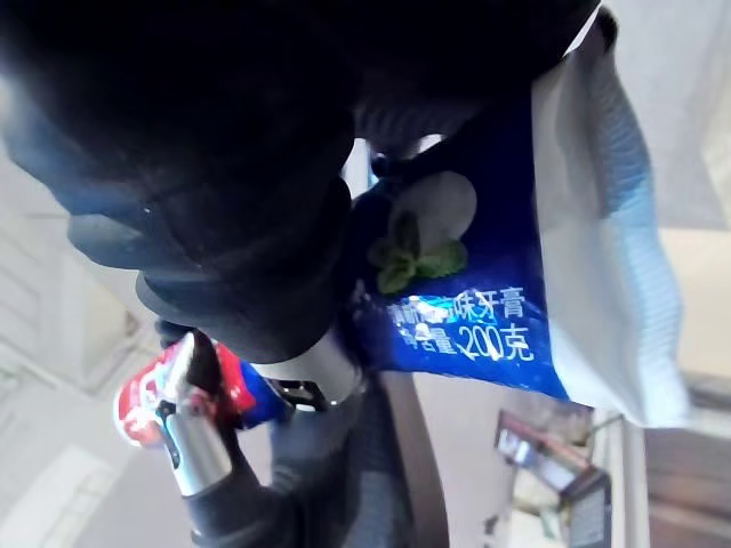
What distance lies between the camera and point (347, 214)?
0.09 metres

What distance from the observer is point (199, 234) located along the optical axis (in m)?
0.06

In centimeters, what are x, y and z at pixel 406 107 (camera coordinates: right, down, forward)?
(1.1, -4.1, 7.8)

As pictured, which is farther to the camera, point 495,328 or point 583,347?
point 495,328

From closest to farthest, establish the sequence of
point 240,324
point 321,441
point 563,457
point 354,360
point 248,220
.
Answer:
point 248,220
point 240,324
point 354,360
point 321,441
point 563,457

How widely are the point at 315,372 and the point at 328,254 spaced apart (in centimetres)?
4.6

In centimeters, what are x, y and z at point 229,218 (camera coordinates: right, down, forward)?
(-2.3, -1.3, 6.2)

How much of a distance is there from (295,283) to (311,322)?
2.0 cm

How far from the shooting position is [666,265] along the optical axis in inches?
2.61

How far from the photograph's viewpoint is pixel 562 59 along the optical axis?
0.218 ft

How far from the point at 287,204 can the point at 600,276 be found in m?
0.06

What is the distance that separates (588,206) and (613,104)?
0.73 inches

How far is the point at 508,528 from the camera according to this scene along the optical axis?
101.6cm

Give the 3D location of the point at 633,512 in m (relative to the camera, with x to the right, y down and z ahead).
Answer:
(0.538, 0.436, 0.673)

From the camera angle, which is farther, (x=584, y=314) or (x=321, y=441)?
(x=321, y=441)

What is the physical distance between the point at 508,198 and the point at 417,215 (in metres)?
0.03

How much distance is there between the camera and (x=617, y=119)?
0.06 meters

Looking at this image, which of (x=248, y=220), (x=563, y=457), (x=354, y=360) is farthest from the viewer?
(x=563, y=457)

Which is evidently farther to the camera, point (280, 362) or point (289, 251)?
point (280, 362)

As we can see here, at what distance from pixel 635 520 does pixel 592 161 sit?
0.91 meters

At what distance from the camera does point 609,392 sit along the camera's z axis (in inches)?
2.86

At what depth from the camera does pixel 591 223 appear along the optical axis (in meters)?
0.07

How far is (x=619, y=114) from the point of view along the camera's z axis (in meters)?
0.06
